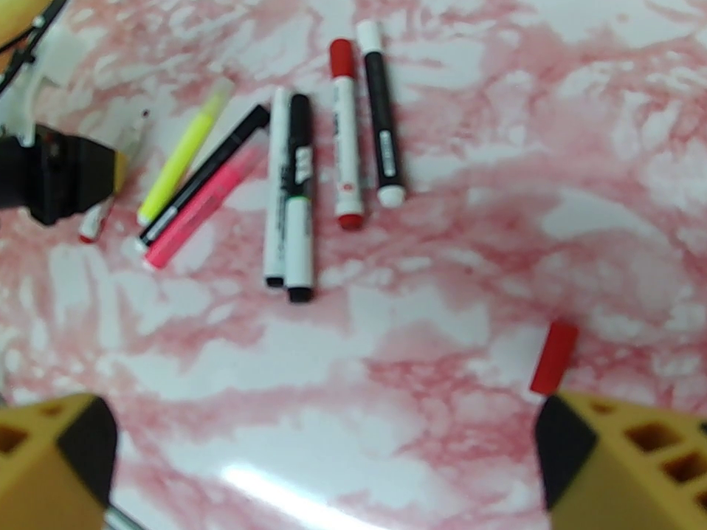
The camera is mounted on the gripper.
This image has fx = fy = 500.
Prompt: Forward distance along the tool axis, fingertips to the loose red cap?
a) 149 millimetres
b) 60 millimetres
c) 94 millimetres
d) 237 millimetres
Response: c)

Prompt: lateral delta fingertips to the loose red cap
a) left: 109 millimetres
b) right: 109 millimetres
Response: b)

